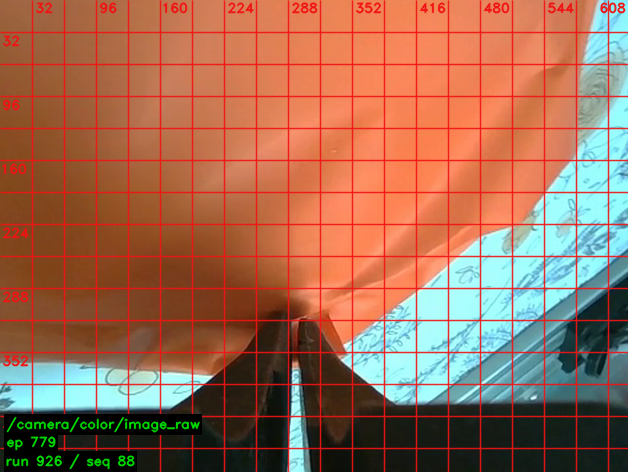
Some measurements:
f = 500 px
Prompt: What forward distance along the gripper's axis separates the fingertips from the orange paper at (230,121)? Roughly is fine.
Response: 10 millimetres

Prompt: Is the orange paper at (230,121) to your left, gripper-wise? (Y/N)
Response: Y

